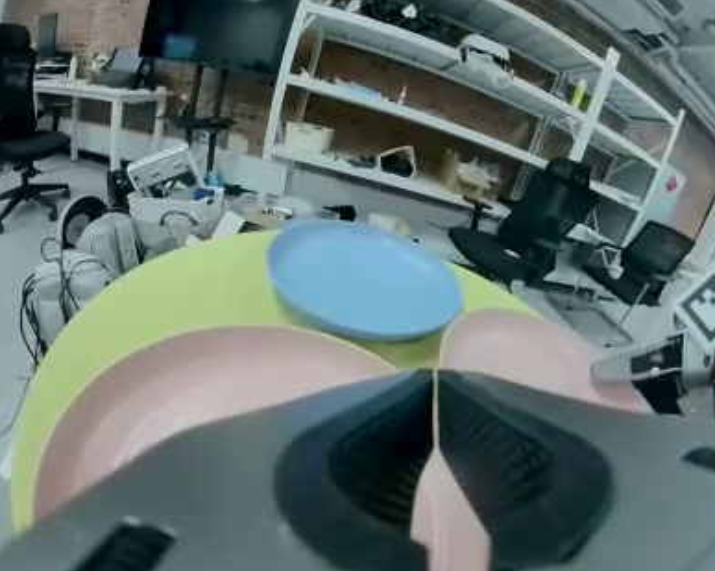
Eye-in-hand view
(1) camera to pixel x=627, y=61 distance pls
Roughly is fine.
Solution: About 129 centimeters from the camera.
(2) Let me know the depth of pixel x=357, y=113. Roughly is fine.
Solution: It's roughly 194 centimeters from the lens.
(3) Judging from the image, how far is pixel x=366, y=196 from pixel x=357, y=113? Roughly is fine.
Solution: Around 68 centimeters.
